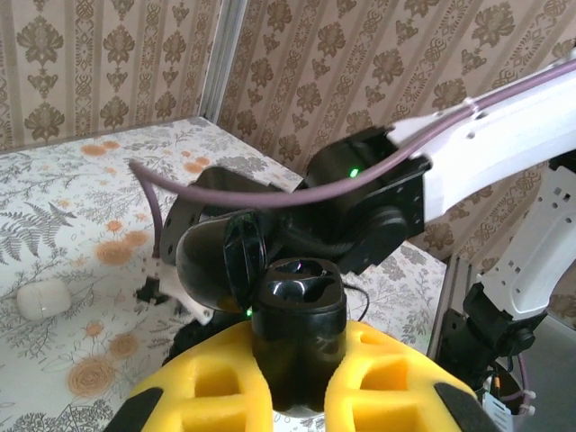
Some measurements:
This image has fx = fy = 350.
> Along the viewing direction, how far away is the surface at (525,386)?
52.3 cm
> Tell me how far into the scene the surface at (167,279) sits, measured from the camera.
29.0 cm
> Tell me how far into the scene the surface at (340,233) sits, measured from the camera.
22.6 cm
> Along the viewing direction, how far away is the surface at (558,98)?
23.3 cm
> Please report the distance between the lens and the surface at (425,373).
6.5 cm
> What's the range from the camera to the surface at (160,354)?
38.4 cm
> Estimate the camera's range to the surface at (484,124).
23.0 cm
